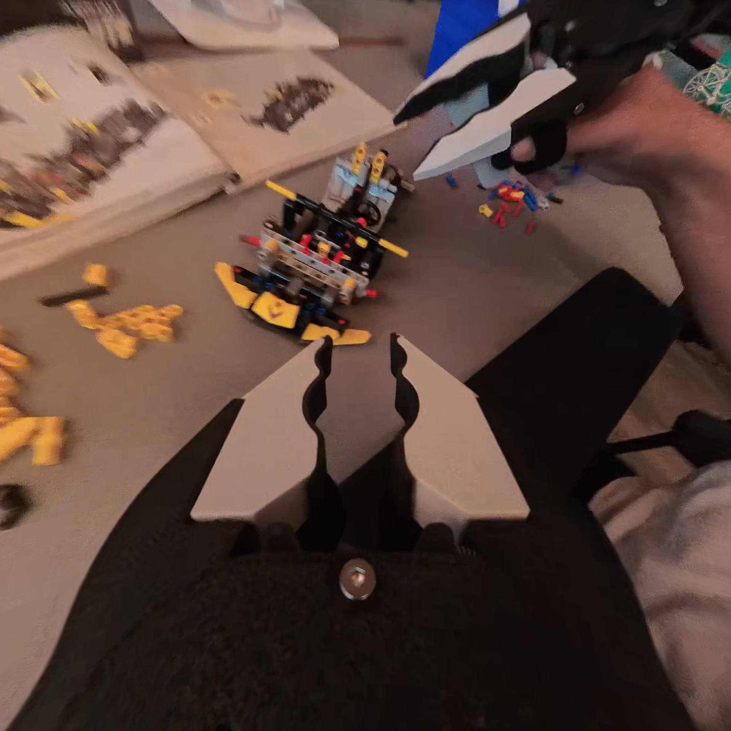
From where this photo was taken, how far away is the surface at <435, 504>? 6.8 centimetres from the camera.
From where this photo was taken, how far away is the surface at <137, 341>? 19.3 centimetres from the camera.
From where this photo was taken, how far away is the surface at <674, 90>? 21.6 centimetres from the camera.
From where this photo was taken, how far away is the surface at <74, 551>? 14.7 centimetres from the camera.
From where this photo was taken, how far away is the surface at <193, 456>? 7.5 centimetres from the camera.
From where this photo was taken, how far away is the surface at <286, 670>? 4.1 centimetres from the camera.
